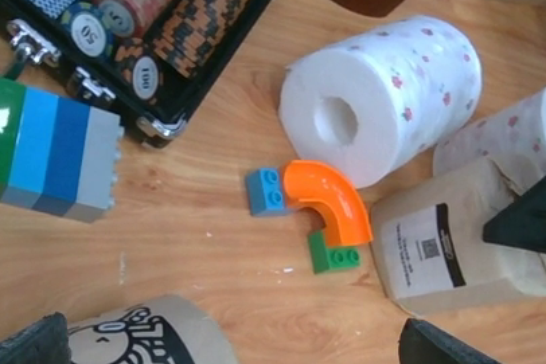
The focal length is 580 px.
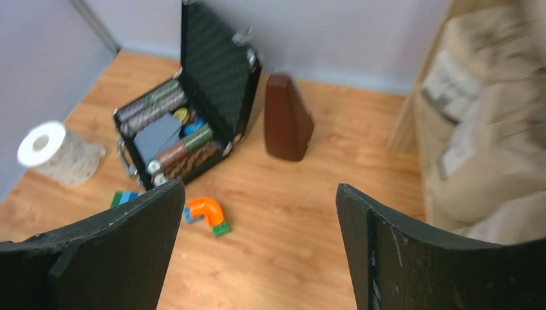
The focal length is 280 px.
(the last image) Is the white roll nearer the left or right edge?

Left

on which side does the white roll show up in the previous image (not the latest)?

Right

